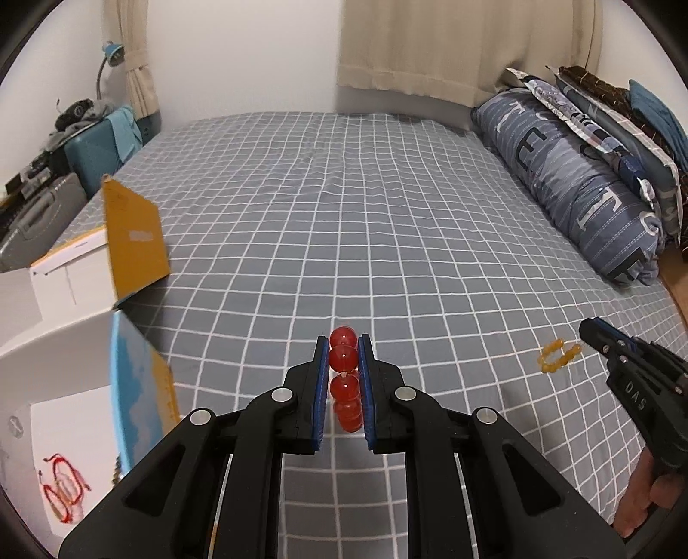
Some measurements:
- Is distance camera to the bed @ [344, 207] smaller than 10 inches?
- Nope
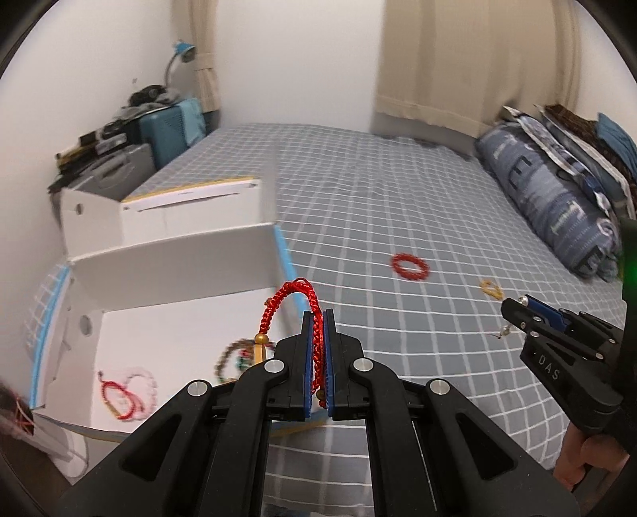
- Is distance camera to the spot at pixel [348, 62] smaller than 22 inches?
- Nope
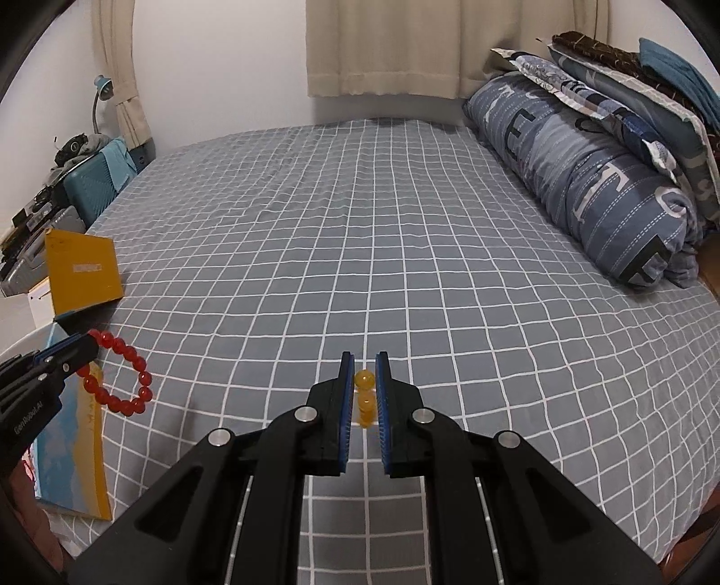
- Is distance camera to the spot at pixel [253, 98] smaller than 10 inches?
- Nope
